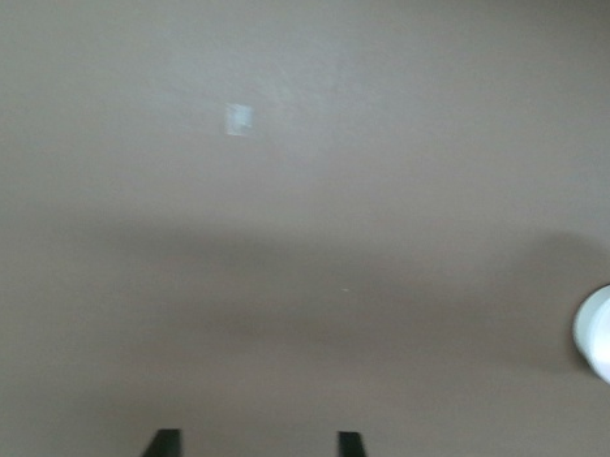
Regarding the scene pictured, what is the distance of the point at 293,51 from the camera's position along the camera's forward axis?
50.7cm

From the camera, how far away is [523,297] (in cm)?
56.8

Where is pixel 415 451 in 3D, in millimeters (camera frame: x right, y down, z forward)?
(131, 265, 585)

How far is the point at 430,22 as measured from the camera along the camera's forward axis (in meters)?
0.512

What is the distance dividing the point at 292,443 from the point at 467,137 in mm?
391

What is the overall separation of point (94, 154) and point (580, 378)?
1.952ft

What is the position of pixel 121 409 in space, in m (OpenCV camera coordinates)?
(-0.207, 0.204, 0.549)

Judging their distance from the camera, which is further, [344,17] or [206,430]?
[206,430]

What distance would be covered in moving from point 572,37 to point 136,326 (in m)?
0.540

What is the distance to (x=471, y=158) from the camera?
53.8 cm

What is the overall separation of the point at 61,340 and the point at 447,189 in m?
0.446

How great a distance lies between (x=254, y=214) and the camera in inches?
20.79

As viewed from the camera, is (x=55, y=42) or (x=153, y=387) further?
(x=153, y=387)

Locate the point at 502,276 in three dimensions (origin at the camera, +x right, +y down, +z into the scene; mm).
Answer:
(219, 54, 562)

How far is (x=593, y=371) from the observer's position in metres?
0.582

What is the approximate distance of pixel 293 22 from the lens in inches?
19.77

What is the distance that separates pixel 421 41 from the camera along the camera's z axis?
0.514 meters

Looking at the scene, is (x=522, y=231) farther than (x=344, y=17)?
Yes

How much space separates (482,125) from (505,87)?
1.66 inches

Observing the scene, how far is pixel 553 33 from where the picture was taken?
1.713ft

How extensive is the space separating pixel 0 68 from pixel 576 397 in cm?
71.7
